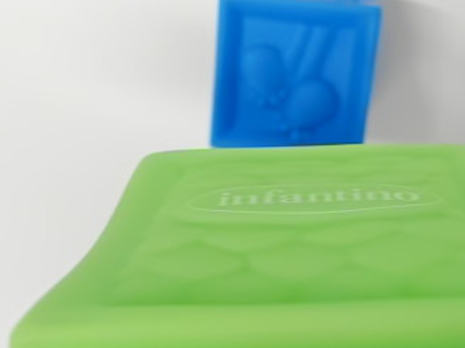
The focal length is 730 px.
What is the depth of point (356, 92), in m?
0.248
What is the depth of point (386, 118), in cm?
30.1
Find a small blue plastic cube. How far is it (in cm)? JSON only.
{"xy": [297, 43], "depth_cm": 24.4}
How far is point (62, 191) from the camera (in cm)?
31.0
